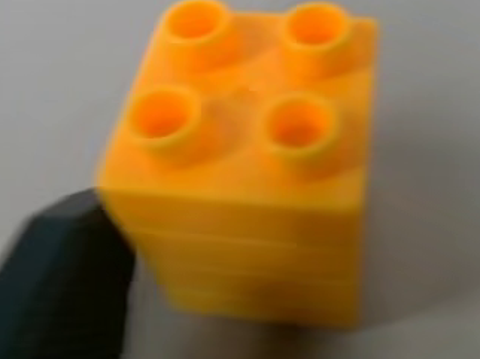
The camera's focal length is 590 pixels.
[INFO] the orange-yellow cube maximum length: 46 millimetres
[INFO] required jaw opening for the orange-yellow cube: 31 millimetres
